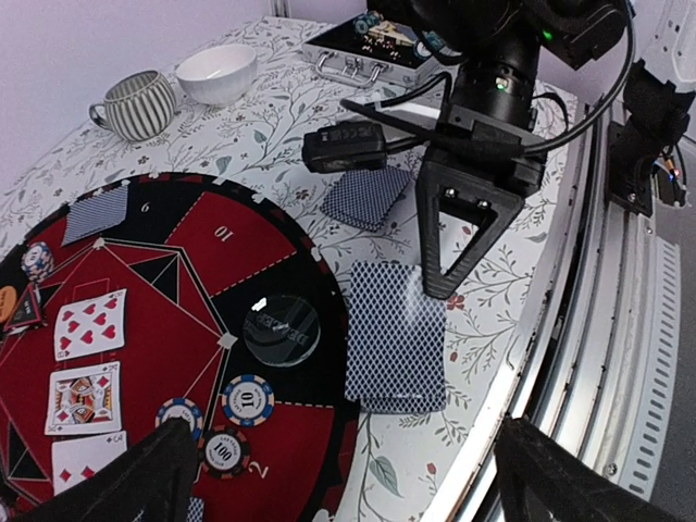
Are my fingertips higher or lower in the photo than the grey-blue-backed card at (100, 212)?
lower
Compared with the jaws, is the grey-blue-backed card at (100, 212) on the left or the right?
left
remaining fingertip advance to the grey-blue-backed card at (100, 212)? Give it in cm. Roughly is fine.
29
